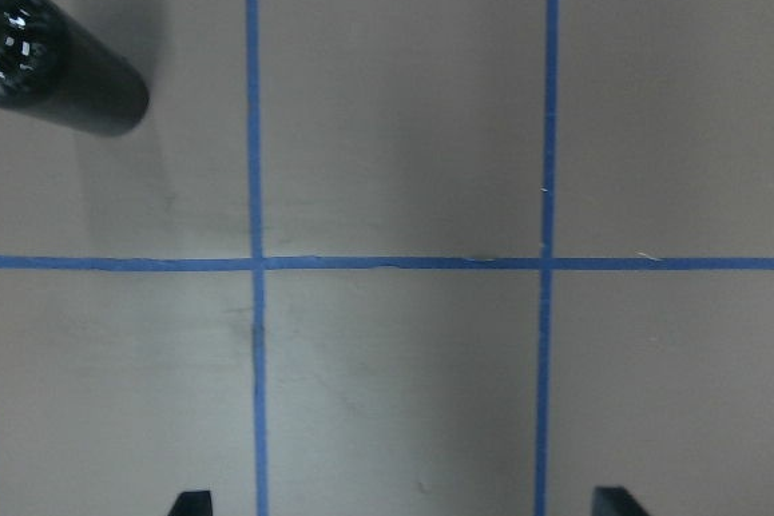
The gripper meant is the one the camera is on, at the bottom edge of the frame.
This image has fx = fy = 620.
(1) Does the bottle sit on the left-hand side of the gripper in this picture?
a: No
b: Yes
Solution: b
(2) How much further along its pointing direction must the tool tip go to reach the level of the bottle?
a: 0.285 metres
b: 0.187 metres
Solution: b
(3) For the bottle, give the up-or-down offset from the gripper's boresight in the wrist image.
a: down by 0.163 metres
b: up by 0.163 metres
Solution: b
